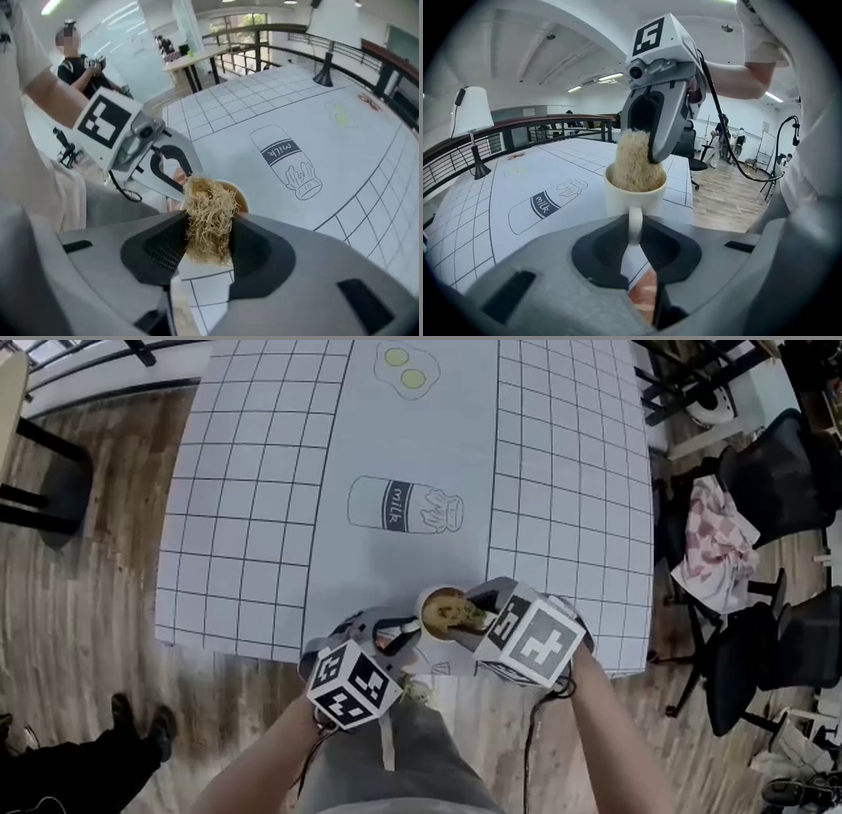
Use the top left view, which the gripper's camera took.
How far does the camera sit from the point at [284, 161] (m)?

Roughly 0.230 m from the viewpoint.

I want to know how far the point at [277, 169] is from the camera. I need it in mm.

Around 227 mm.

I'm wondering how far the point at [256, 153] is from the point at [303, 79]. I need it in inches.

I get 18.7 in.

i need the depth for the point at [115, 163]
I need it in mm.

Approximately 142 mm.

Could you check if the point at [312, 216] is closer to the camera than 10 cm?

no

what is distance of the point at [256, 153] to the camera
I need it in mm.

It's 258 mm away.

